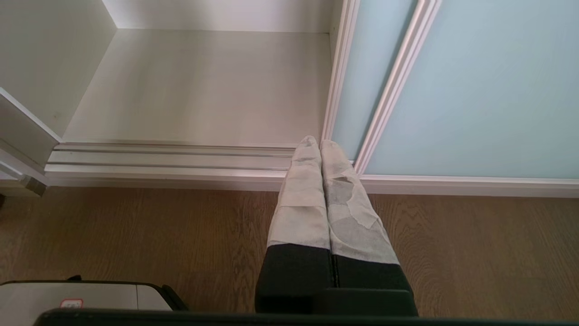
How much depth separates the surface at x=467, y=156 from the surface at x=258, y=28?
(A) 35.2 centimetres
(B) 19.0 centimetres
(A)
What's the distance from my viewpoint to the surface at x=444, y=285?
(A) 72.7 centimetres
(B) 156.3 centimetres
(A)
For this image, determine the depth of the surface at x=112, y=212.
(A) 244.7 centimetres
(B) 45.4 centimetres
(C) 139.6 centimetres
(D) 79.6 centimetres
(D)
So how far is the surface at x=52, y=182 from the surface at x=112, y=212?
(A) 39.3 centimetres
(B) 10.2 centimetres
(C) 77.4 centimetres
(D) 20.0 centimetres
(D)
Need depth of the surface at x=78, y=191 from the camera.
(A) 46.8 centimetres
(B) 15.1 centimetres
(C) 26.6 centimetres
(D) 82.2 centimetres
(D)
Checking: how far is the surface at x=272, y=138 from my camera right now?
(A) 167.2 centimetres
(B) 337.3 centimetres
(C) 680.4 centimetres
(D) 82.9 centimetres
(D)
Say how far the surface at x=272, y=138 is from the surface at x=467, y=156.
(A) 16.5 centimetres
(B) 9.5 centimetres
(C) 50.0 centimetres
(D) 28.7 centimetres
(C)
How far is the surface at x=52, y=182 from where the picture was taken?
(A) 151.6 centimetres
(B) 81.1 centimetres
(B)
